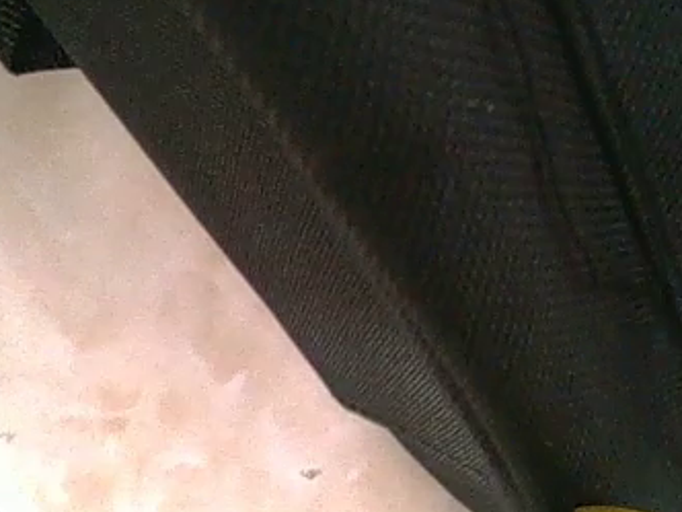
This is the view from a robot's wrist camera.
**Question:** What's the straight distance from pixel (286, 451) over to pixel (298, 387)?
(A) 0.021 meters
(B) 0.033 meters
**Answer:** (A) 0.021 meters

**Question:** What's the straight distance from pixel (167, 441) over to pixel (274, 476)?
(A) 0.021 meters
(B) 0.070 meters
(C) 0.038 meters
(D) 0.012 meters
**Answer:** (C) 0.038 meters

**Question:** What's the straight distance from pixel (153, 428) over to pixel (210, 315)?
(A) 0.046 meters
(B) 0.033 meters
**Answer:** (B) 0.033 meters

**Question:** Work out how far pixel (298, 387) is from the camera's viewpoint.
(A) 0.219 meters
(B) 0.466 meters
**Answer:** (A) 0.219 meters

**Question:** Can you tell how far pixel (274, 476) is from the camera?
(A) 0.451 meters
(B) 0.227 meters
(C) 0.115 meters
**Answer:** (B) 0.227 meters

